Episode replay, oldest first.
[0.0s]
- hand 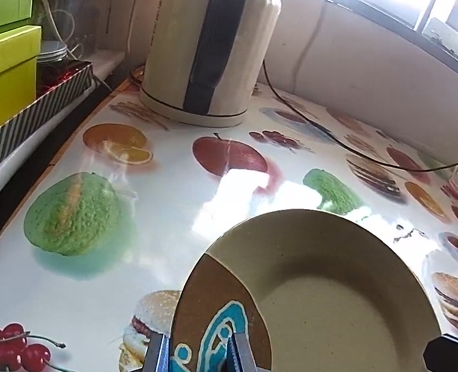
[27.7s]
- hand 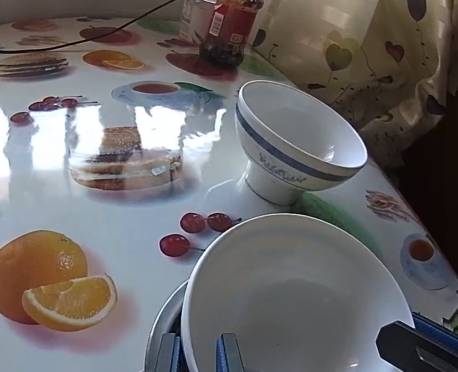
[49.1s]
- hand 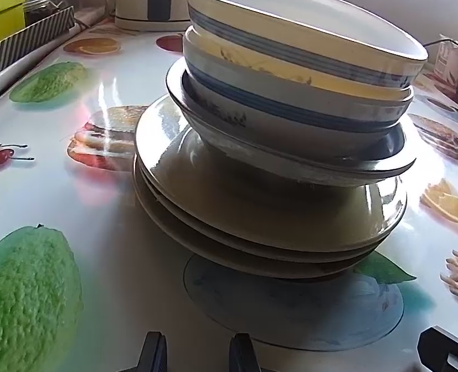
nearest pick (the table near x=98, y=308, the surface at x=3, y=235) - the table near x=98, y=308
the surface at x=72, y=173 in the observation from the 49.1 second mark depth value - 19 cm
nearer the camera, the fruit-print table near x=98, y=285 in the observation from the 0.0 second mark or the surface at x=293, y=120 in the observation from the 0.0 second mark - the fruit-print table near x=98, y=285 in the observation from the 0.0 second mark
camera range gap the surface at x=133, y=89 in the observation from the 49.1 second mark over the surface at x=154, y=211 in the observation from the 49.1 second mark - 13 cm
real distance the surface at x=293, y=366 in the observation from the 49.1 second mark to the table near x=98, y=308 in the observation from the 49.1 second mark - 8 cm
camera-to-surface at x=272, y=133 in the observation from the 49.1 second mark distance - 13 cm
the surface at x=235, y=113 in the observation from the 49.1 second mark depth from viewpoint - 13 cm
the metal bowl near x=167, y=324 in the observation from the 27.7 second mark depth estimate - 13 cm
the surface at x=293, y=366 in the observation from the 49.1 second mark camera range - 12 cm
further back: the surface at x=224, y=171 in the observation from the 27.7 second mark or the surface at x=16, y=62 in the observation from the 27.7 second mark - the surface at x=16, y=62 in the observation from the 27.7 second mark
